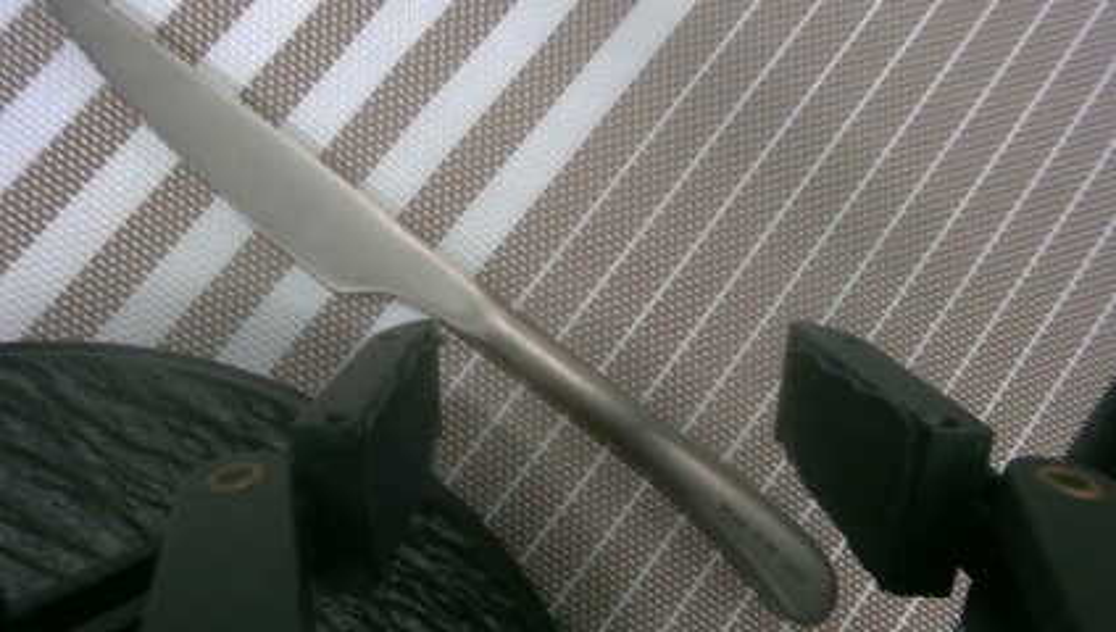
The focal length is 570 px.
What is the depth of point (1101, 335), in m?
0.15
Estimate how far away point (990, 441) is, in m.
0.06
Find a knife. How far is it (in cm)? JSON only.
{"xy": [346, 243], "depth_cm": 12.9}
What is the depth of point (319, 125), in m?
0.13
